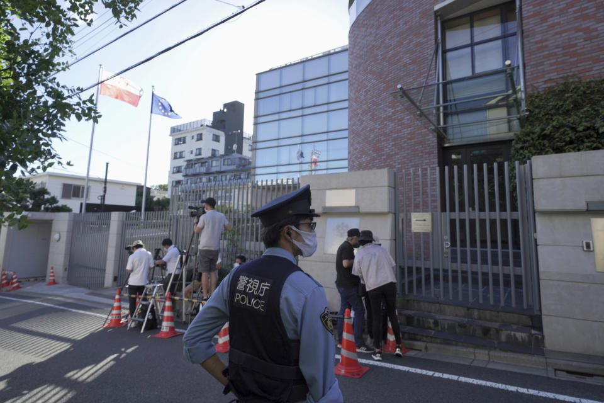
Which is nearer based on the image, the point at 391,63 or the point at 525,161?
the point at 525,161

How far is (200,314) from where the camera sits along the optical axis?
6.08ft

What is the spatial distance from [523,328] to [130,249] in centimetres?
871

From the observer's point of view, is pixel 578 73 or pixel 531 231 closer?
pixel 531 231

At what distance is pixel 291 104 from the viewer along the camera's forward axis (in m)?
29.4

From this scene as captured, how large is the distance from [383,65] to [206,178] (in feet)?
160

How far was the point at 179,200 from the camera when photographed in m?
11.0

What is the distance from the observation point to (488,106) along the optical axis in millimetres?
8734

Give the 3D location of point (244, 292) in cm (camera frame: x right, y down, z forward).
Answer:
(-29, 46, 166)

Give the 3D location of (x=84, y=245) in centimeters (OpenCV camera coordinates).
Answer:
(-924, 189, 1410)

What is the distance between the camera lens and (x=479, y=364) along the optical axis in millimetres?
5027

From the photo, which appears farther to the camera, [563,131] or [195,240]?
[195,240]

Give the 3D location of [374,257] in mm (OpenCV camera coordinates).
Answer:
(1220, 935, 5570)

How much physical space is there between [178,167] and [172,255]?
201ft

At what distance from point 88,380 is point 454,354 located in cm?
556

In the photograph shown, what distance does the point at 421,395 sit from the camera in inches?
160

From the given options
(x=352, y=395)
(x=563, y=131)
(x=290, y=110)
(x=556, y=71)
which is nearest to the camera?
(x=352, y=395)

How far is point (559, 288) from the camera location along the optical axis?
17.4 feet

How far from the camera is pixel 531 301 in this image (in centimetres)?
574

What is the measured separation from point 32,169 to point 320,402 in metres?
5.26

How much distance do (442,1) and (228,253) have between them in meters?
10.4

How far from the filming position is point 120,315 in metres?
7.80

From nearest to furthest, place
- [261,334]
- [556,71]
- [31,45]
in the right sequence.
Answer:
[261,334]
[31,45]
[556,71]
